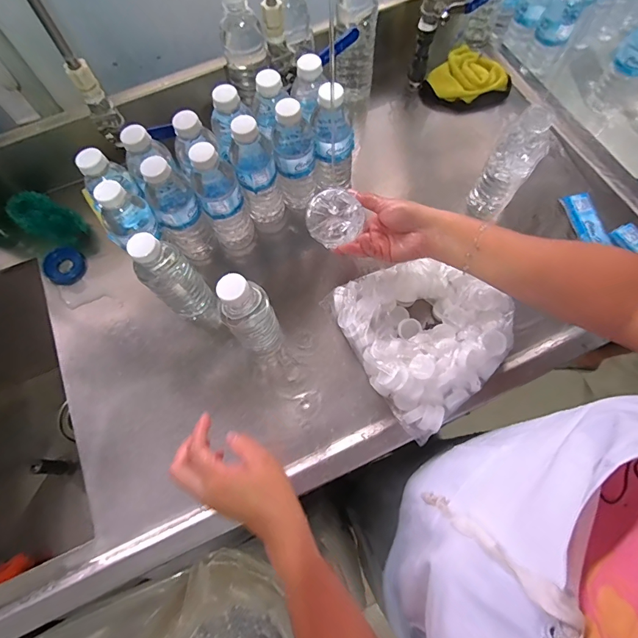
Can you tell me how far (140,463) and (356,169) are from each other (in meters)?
0.678

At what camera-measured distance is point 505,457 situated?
32.8 centimetres

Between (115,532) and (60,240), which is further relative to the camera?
(60,240)

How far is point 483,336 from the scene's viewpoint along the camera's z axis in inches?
18.51

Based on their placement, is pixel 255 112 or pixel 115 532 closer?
pixel 115 532

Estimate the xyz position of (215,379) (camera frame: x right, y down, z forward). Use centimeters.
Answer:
(-14.3, 8.4, 53.3)

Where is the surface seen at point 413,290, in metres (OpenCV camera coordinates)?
(0.129, -0.040, 0.531)

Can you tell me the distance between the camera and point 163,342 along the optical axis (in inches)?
21.74

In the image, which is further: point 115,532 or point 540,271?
point 115,532

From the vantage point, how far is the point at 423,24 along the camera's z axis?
23.60 inches

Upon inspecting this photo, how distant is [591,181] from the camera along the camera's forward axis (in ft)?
1.994

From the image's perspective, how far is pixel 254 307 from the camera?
0.415 metres

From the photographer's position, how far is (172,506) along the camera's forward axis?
0.475 metres

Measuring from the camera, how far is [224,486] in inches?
13.98

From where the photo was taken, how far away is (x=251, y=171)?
0.505m

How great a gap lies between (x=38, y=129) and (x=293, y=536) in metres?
0.673

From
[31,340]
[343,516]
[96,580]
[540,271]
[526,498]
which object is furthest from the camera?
[343,516]

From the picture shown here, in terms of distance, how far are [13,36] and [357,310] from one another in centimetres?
62.2

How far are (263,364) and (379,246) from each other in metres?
0.223

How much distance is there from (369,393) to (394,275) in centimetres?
16.4

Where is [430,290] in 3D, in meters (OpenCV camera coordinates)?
(0.152, -0.038, 0.525)

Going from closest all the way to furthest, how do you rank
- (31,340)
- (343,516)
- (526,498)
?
1. (526,498)
2. (31,340)
3. (343,516)

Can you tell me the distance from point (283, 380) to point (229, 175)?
279 mm
